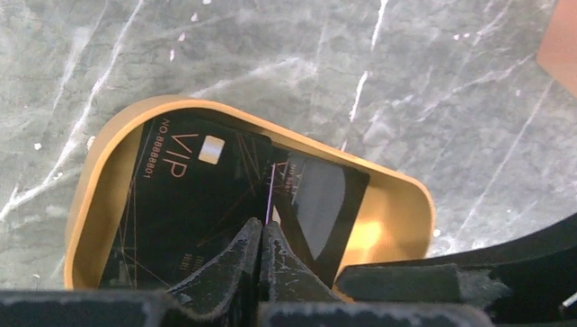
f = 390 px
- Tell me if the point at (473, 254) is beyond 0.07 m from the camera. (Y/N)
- Y
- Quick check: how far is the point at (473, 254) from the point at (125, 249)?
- Between the point at (473, 254) and the point at (125, 249), the distance is 0.146 m.
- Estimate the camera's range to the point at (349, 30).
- The z-distance from the camera to the point at (349, 30) is 0.220 m.
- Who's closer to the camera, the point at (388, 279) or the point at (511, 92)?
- The point at (388, 279) and the point at (511, 92) differ in depth, and the closer of them is the point at (388, 279).
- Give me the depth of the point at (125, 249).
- The distance from the camera to the point at (125, 249) is 0.155 m.
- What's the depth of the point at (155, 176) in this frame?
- The distance from the camera to the point at (155, 176) comes out to 0.154 m.
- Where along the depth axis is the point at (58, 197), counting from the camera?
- The point at (58, 197) lies at roughly 0.163 m from the camera.
